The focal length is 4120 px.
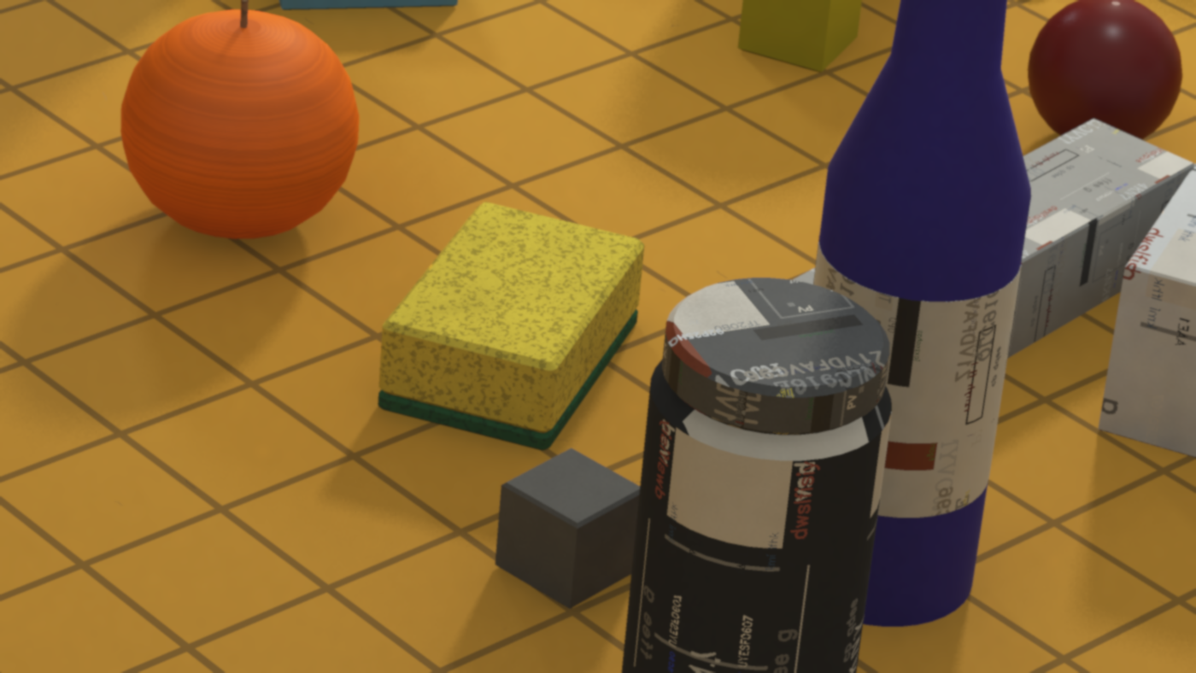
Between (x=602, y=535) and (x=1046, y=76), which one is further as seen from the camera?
(x=1046, y=76)

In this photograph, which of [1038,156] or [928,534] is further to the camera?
[1038,156]

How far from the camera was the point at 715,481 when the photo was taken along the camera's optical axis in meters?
1.091

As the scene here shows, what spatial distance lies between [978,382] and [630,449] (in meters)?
0.152

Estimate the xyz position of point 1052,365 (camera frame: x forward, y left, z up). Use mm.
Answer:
(1391, -153, -10)

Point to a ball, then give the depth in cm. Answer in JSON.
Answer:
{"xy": [1105, 67], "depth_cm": 149.0}

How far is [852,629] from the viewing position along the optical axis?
1131 millimetres

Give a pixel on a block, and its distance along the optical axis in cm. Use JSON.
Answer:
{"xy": [567, 527], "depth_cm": 123.2}

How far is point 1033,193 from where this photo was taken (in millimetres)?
1412

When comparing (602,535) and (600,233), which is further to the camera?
(600,233)

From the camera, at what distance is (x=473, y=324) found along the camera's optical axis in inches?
51.99

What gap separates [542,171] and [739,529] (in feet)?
1.324

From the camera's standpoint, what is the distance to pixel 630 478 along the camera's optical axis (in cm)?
131.1

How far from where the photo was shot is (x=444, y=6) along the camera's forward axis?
1585 mm

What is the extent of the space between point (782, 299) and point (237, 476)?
0.247 meters

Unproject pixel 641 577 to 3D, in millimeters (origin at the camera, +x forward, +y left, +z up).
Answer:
(1129, -12, -66)

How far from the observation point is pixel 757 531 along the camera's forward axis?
1095 mm

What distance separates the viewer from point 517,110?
1518 mm

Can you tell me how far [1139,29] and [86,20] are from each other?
0.393 m
